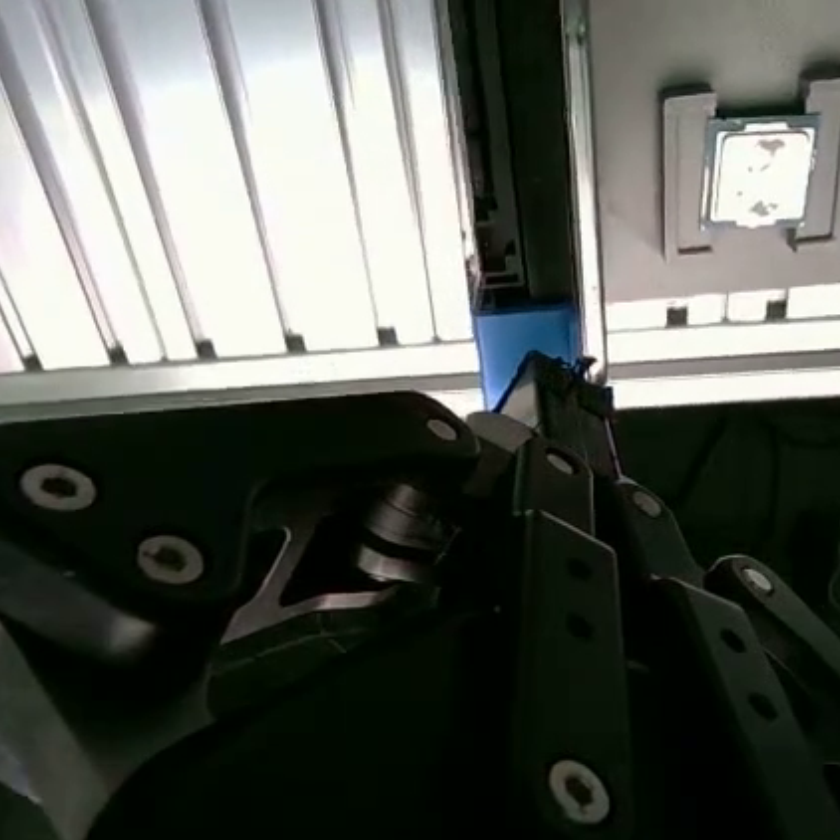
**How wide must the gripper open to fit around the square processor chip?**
About 3.6 centimetres.

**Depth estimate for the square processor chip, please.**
About 26.7 centimetres.

